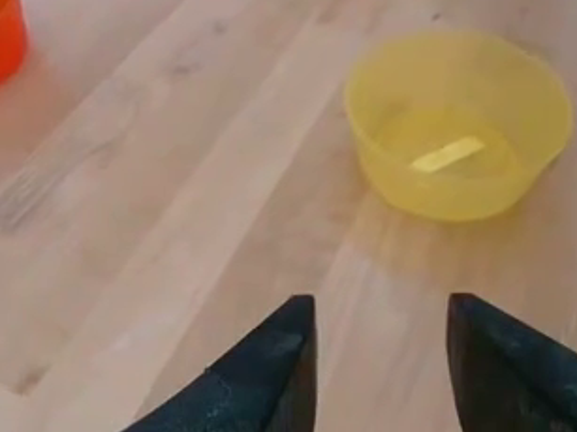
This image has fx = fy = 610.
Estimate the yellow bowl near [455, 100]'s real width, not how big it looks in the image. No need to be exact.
12 cm.
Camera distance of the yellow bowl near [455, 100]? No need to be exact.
37 cm.
